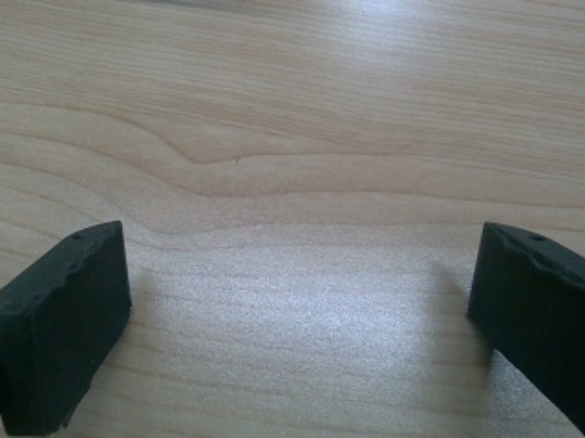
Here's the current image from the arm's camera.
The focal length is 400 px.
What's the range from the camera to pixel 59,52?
Estimated at 5.5 inches.
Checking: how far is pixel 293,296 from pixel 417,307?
Close to 1.3 inches.
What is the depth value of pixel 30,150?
Depth: 4.7 inches.
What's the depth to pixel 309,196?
Approximately 4.7 inches.
